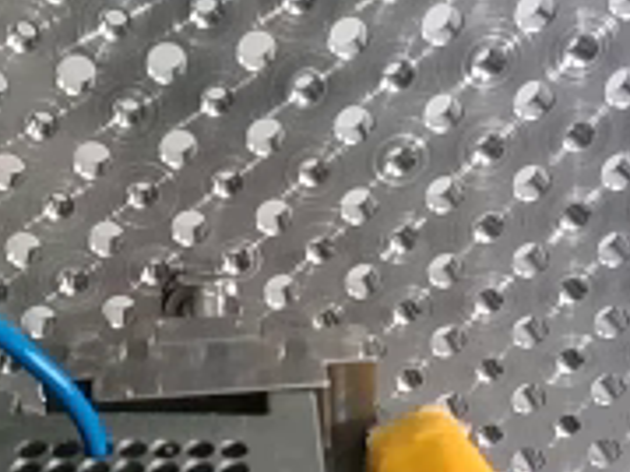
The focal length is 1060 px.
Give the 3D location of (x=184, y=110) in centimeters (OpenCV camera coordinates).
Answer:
(-3.0, -2.9, 24.1)

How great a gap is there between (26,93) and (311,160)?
6.7 cm

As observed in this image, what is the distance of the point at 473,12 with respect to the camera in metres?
0.242

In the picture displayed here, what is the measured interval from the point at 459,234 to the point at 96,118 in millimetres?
92

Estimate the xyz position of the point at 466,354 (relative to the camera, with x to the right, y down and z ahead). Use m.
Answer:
(0.038, 0.030, 0.278)

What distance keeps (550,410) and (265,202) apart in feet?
0.318

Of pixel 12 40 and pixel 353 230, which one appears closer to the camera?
pixel 12 40

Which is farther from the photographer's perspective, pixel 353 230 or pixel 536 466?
pixel 536 466

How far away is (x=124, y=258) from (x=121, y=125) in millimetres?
34

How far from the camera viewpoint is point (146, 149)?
0.802ft

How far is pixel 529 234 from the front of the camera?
0.266 m

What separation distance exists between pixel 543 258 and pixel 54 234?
12.0 centimetres

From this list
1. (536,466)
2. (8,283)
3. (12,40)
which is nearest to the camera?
(12,40)

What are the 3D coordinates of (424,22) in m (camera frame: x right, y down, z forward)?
(0.024, -0.047, 0.243)

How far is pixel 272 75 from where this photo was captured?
0.241 m

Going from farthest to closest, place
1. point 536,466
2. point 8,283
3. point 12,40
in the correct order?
point 536,466 > point 8,283 > point 12,40

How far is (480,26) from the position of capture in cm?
24.3

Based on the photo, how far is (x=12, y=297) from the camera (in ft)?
0.847

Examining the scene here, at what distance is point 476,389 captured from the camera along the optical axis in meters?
0.282

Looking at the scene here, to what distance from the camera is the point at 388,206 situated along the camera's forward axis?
0.844 feet

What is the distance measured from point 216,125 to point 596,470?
0.470 feet

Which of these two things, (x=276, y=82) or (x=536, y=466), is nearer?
(x=276, y=82)

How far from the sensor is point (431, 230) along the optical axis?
0.860 feet
